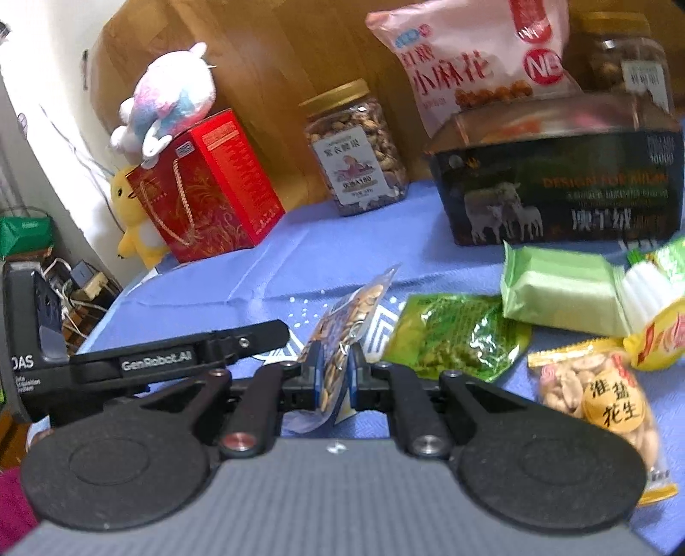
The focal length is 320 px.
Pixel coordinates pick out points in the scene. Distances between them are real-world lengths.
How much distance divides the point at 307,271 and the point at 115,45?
0.625 meters

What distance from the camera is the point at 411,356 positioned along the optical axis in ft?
0.582

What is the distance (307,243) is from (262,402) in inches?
12.00

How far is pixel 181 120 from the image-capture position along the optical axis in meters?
0.366

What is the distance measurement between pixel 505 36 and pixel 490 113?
9.5 cm

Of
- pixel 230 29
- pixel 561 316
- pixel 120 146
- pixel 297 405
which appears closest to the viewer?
pixel 297 405

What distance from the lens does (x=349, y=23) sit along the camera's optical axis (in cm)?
31.8

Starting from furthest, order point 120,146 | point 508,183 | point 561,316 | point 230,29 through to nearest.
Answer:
1. point 120,146
2. point 230,29
3. point 508,183
4. point 561,316

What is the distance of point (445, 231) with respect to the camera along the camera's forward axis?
0.917 feet

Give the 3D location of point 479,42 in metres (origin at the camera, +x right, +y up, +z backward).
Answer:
(0.148, 0.240, -0.239)

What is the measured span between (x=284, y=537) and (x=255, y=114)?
1.726 ft

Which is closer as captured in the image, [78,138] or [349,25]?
[349,25]

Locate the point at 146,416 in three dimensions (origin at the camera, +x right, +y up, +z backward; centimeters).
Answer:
(-4.3, -3.2, -5.8)

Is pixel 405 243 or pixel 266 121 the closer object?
pixel 405 243

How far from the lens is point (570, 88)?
21.3cm

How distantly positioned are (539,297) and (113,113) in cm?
78.7

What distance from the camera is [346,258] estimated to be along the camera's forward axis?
0.309 metres

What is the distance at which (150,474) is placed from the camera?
41mm

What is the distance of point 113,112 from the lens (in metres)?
0.505

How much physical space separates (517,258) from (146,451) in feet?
0.644

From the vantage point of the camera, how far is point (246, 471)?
0.047 metres

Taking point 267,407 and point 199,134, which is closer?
point 267,407

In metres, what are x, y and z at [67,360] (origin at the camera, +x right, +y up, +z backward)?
(-0.125, -0.039, -0.105)
